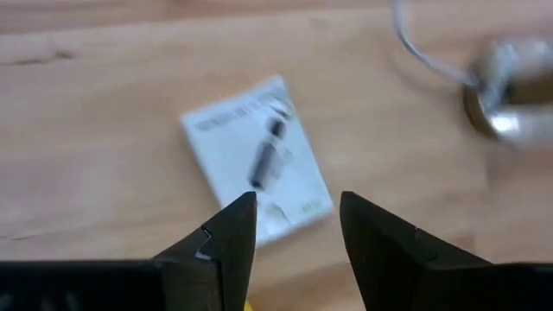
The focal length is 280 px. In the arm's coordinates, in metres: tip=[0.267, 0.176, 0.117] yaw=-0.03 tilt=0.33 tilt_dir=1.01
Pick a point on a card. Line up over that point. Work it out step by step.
Card: at (257, 159)
Where the gripper would land: (267, 172)
Error right in the picture ≈ -0.006 m
Error up in the picture ≈ 0.011 m
Picture right, in the arm's axes = (cos(yaw), sin(yaw)) = (cos(-0.03), sin(-0.03)) = (1.000, -0.030)
Picture up, in the arm's axes = (-sin(yaw), cos(yaw)) = (0.030, 1.000)
Move = error right × picture right + error up × picture up = -0.006 × (1.000, -0.030) + 0.011 × (0.030, 1.000) = (-0.006, 0.011) m
Target = tip + move = (0.267, 0.176) + (-0.006, 0.011) = (0.261, 0.187) m
Distance to move = √((-0.006)² + 0.011²) = 0.013 m
Lined up before moving (within 0.02 m)? 0.013 < 0.02, so yes
